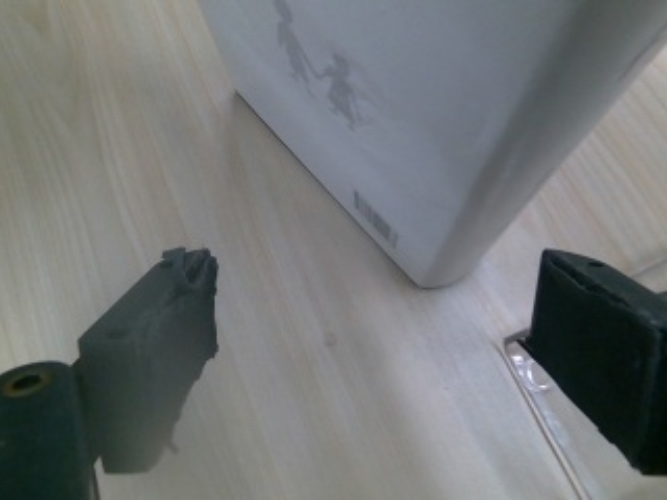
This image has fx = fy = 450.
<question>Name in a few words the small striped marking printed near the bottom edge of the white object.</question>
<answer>A barcode</answer>
<question>Give me the depth of pixel (x=549, y=184). In inches, please. Reply in plain English.</question>
<answer>About 8.7 inches.</answer>
<question>I'm trying to figure out if the spot at pixel (x=434, y=115) or pixel (x=23, y=153) is closer to the camera. Which? Reply in plain English.</question>
<answer>Going with the spot at pixel (x=434, y=115).</answer>
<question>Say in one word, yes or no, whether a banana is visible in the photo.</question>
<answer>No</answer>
<question>which is deeper pixel (x=234, y=223) or pixel (x=140, y=44)
Reply in plain English.</question>
<answer>It would be pixel (x=140, y=44).</answer>
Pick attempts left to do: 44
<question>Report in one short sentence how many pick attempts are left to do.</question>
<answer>There are 44 pick attempts left to do.</answer>
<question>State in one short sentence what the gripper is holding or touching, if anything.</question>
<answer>The gripper is not holding anything.</answer>
